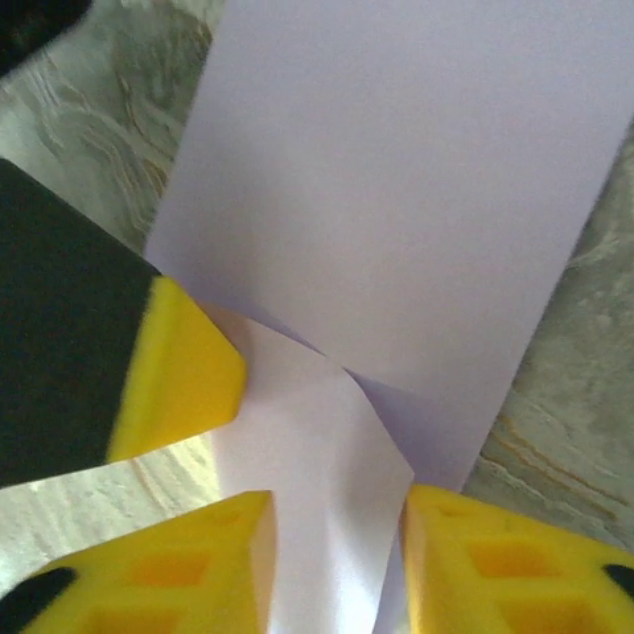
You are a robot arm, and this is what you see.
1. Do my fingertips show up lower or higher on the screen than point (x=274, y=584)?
Higher.
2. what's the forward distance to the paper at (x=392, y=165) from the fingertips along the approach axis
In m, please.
Roughly 0.045 m.
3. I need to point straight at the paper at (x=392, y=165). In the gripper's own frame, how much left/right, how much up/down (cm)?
1.2 cm to the right and 5.4 cm up.
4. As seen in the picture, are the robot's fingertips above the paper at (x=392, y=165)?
No.
